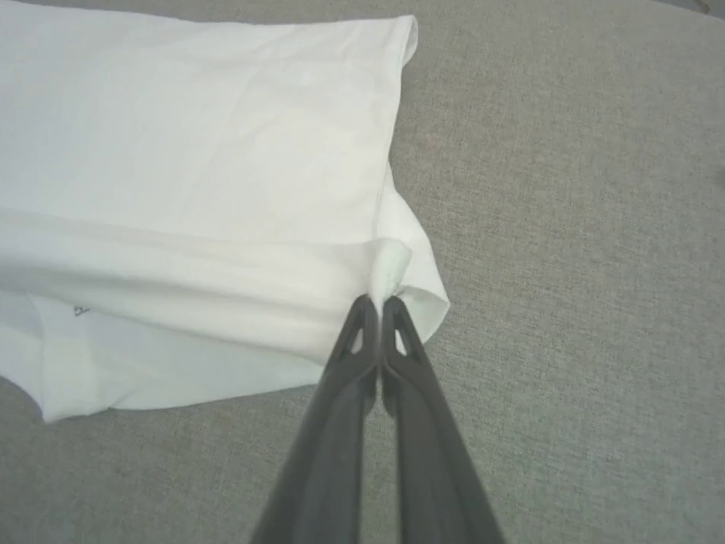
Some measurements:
How far is the garment located at <145, 152> from me, looking through this camera?
I'd estimate 175 mm.
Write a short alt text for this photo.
Gripper pinching white cloth
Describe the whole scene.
A dark two-fingered gripper reaches in from the bottom and pinches the edge of a white piece of cloth. The cloth lies partly folded on a plain grey surface, with the right side of the surface mostly bare.
Nearer to camera: the spot at <13, 446>, or the spot at <564, 171>?
The spot at <13, 446> is nearer.
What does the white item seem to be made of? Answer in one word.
Fabric
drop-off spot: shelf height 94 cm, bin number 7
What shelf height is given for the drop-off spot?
94 cm
